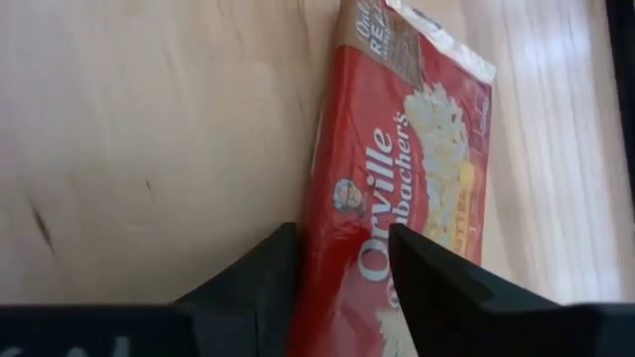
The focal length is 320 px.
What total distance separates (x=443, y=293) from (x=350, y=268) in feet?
0.115

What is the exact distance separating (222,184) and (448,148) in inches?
3.79

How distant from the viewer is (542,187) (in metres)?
0.218

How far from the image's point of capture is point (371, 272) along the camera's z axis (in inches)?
4.18

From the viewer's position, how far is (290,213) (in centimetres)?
10.8

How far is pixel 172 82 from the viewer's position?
0.291ft

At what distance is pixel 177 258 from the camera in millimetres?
88

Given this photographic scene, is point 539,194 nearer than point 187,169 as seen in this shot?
No

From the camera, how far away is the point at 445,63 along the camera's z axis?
141 mm

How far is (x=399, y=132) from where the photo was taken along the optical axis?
11.8 centimetres

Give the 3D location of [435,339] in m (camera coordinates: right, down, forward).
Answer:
(0.028, 0.038, 0.075)

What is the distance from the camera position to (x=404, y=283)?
92mm

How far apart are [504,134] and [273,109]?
153 mm

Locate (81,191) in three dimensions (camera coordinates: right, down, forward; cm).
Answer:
(-5.6, 0.3, 7.7)

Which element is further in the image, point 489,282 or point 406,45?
point 406,45

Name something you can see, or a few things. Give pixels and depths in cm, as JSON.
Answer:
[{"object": "bag", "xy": [407, 170], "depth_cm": 11.9}]

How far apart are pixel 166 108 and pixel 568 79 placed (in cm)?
29.3

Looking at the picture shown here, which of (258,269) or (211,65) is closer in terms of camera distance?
(258,269)
